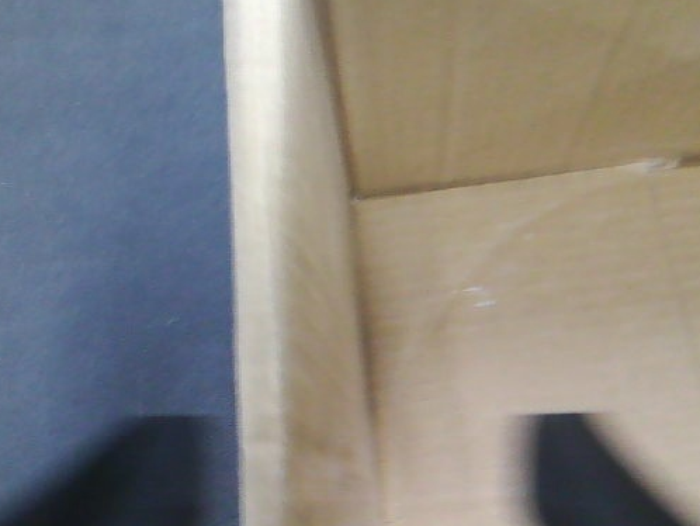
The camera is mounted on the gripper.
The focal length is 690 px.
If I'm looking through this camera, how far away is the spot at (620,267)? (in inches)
12.0 inches
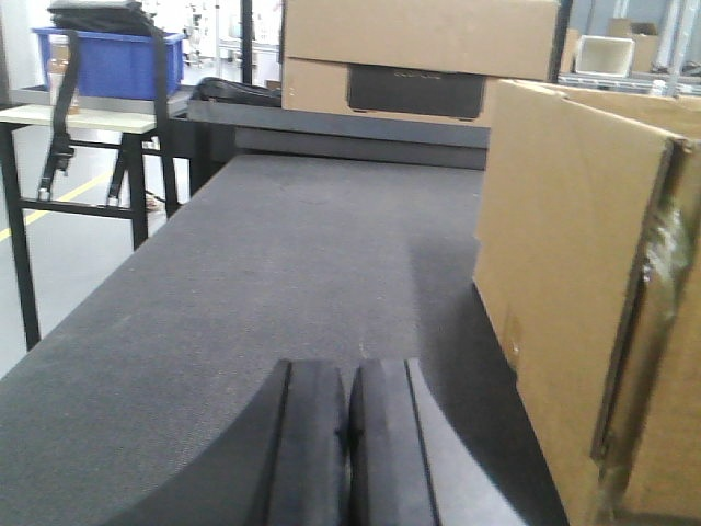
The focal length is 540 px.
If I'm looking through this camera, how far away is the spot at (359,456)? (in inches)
3.0 inches
